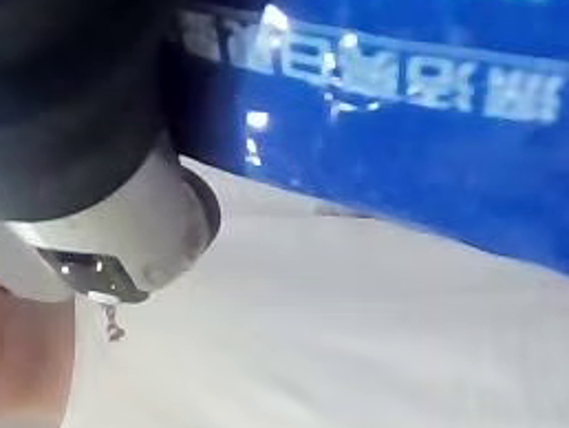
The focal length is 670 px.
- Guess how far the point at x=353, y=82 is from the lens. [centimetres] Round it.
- 8 cm
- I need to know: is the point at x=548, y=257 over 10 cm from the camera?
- no
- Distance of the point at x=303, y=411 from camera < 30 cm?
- no
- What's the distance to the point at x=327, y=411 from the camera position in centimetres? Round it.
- 52 cm
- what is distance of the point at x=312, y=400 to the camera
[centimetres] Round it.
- 52 cm
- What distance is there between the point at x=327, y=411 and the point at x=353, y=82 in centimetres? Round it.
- 47 cm
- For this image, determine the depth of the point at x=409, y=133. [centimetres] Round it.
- 8 cm
